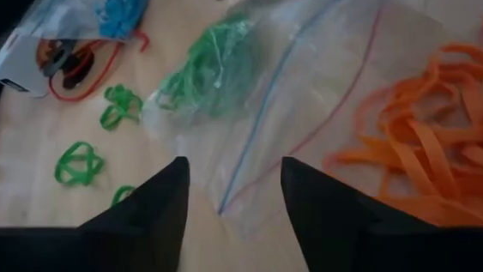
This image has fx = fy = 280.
- The plastic bag seen at x=316, y=28 is to the right of the end effector, true?
- yes
- Tell me the distance between the camera and the plastic bag seen at x=316, y=28. Use millimetres.
- 208 millimetres
